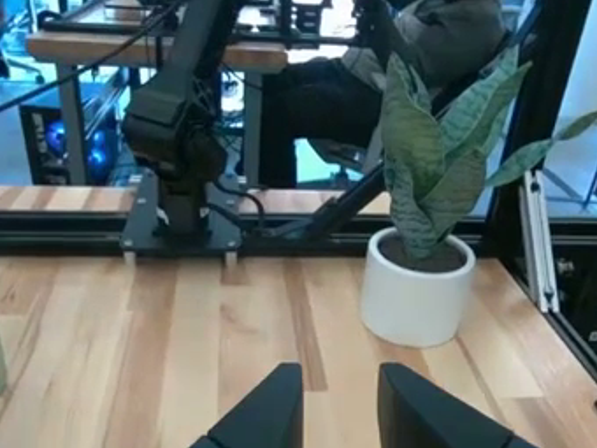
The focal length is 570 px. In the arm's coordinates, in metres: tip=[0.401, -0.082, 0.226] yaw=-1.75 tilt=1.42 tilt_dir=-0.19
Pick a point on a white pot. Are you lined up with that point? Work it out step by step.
White pot: at (415, 303)
Spot straight below the gripper: below the image
Gap right in the image ≈ 0.097 m
Gap up in the image ≈ 0.335 m
Image right, in the arm's axes = (cos(yaw), sin(yaw)) = (cos(-1.75), sin(-1.75)) = (-0.178, -0.984)
Image up, in the arm's axes = (-sin(yaw), cos(yaw)) = (0.984, -0.178)
Move = gap right · image right + gap up · image up = 0.097 · (-0.178, -0.984) + 0.335 · (0.984, -0.178) = (0.312, -0.155) m
Goal = tip + move = (0.401, -0.082) + (0.312, -0.155) = (0.713, -0.237) m
Distance to move = √(0.312² + (-0.155)²) = 0.348 m
Lined up (within 0.02 m)? 0.348 ≥ 0.02, so no
